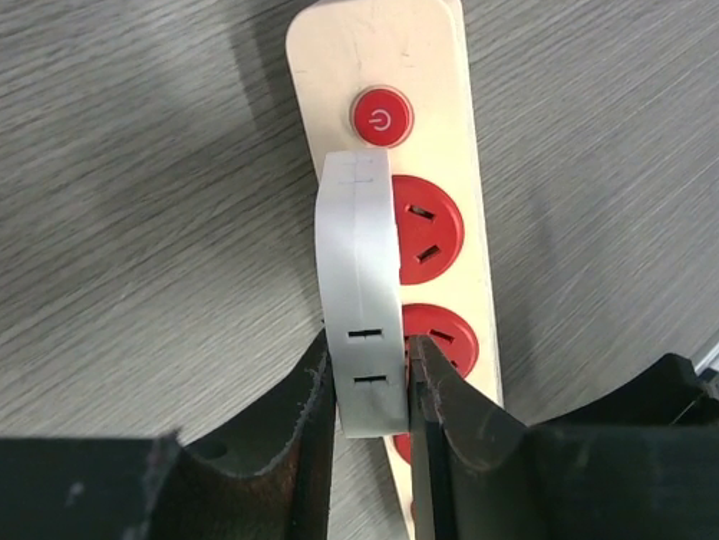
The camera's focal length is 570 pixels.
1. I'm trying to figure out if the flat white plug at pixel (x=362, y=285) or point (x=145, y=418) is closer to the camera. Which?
flat white plug at pixel (x=362, y=285)
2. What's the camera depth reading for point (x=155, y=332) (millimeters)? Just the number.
178
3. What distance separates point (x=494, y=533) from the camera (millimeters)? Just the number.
54
